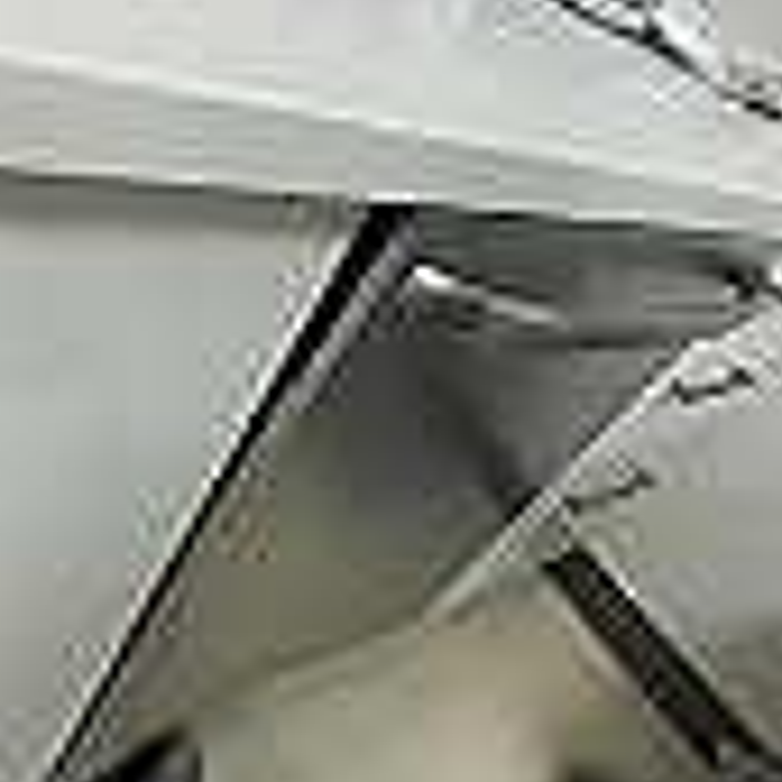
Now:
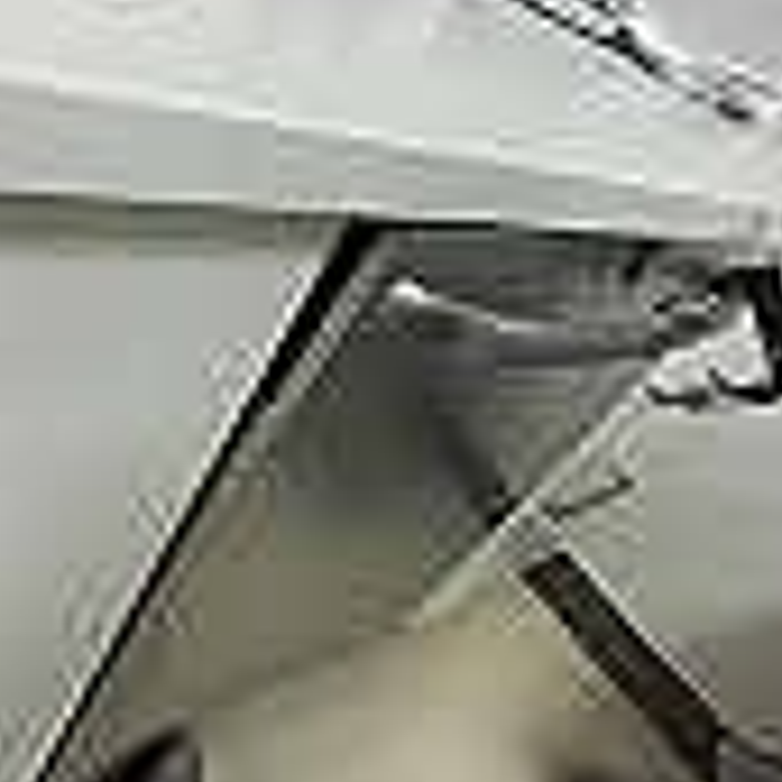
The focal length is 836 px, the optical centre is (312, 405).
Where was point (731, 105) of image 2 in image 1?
[766, 105]
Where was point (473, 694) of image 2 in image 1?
[489, 686]
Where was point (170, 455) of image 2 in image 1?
[188, 446]
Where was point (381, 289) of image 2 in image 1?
[399, 278]
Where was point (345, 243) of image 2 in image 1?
[363, 235]
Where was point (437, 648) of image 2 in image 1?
[453, 639]
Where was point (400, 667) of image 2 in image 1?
[416, 657]
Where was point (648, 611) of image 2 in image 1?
[667, 606]
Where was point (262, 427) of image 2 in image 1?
[281, 417]
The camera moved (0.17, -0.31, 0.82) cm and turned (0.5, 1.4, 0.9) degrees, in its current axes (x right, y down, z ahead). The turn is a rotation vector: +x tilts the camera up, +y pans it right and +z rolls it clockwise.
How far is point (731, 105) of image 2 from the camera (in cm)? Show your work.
Same point in image 1: (766, 105)
Lens distortion: small
Corrected for the turn = (766, 105) rotated by (-0.5, -1.4, -0.9) degrees = (734, 110)
Disparity in y = 110 - 105 = 5 px, too small to triangulate
Estimated depth ≈ 112.7 cm
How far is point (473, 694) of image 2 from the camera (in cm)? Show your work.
Same point in image 1: (489, 686)
Lens distortion: small
Corrected for the turn = (489, 686) rotated by (-0.5, -1.4, -0.9) degrees = (473, 690)
Disparity in y = 690 - 694 = -4 px, too small to triangulate
Estimated depth ≈ 137.3 cm
